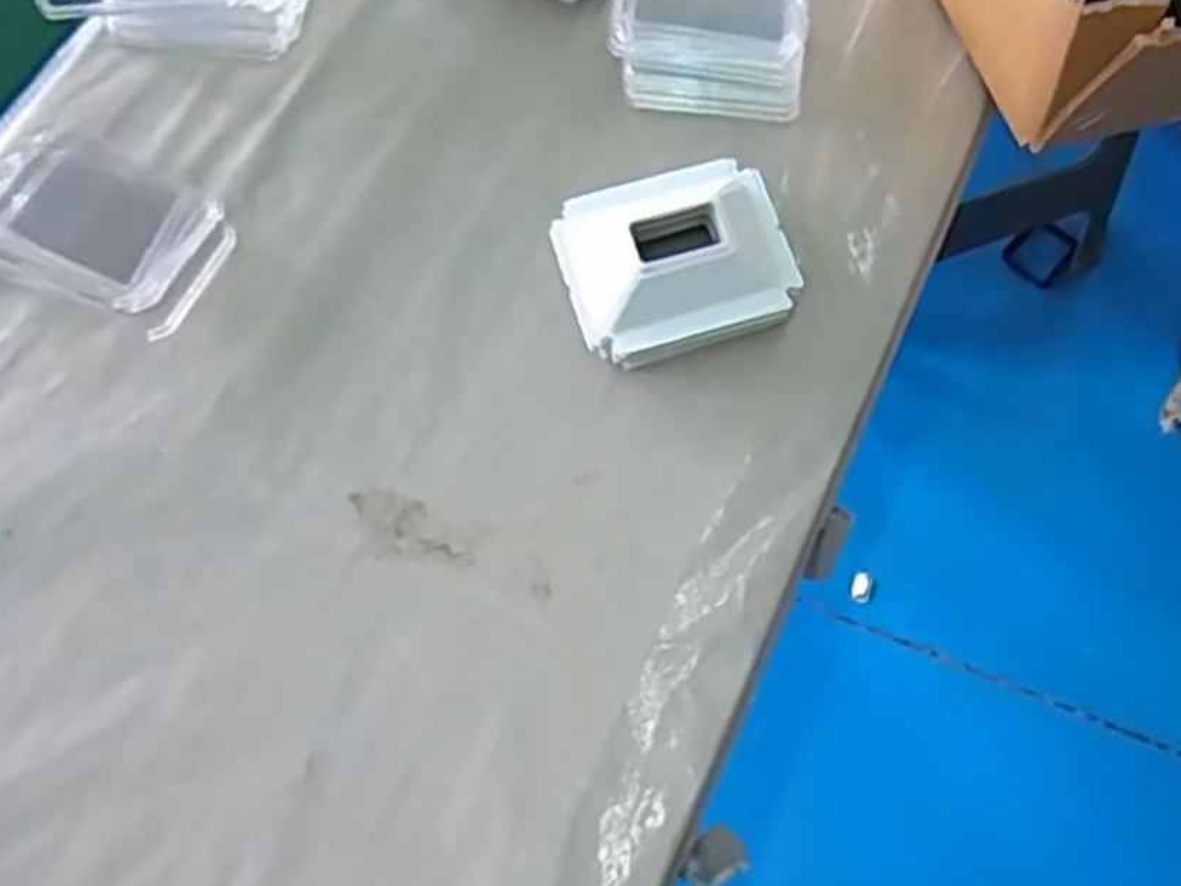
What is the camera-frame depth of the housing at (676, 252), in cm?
40.8
